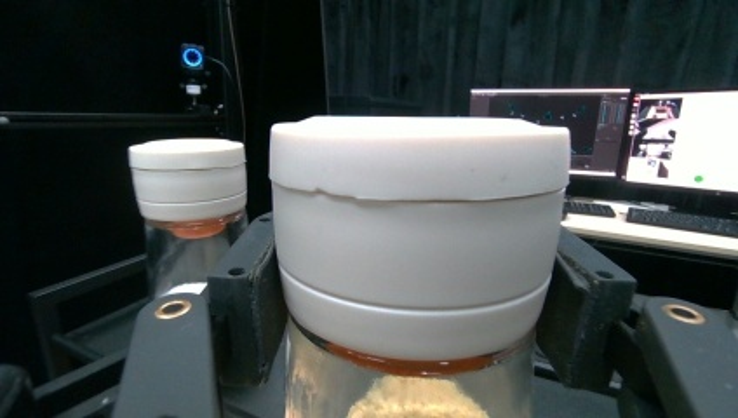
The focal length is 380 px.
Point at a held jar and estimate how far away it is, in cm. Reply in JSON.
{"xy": [416, 216], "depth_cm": 5.5}
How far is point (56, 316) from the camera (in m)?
0.255
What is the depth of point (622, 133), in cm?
162.7
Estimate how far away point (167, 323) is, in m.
0.063
